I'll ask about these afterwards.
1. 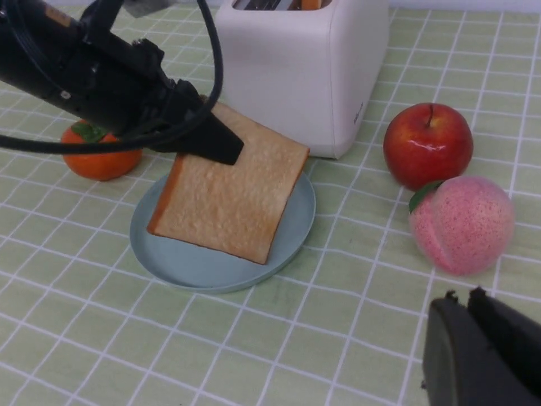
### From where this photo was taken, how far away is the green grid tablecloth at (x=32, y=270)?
52.6 centimeters

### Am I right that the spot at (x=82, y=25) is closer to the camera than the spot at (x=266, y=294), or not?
yes

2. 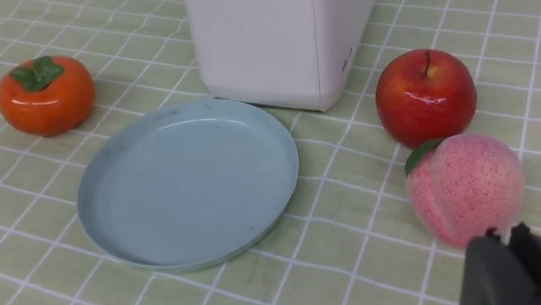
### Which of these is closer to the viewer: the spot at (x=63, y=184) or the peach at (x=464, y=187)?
the peach at (x=464, y=187)

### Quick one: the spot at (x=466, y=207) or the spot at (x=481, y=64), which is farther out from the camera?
the spot at (x=481, y=64)

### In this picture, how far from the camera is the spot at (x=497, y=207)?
40.7 centimeters

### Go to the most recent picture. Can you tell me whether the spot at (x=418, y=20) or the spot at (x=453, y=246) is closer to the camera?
the spot at (x=453, y=246)

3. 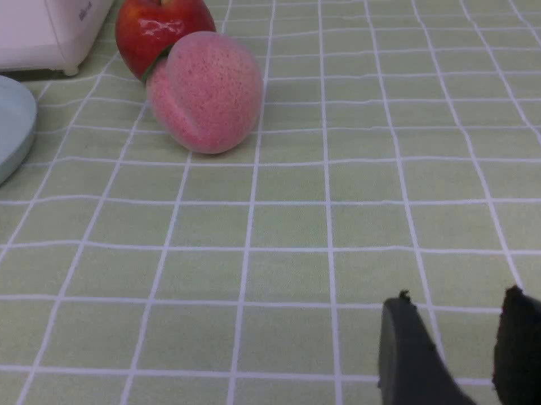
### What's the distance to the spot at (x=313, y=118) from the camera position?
39.7 centimeters

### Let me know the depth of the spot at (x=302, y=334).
25.8 centimeters

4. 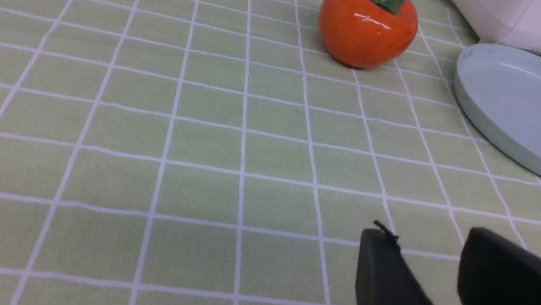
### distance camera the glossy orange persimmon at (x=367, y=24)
33.1 centimeters

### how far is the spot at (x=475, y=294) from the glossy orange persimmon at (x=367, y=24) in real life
26.3 centimeters

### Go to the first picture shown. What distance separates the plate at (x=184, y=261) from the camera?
49.5 centimeters

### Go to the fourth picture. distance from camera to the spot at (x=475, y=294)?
10.6 centimeters

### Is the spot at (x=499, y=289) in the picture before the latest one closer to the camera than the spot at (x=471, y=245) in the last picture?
no

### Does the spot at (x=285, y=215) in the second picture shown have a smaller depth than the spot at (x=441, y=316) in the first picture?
no

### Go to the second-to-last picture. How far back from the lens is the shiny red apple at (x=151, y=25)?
38.9 centimeters

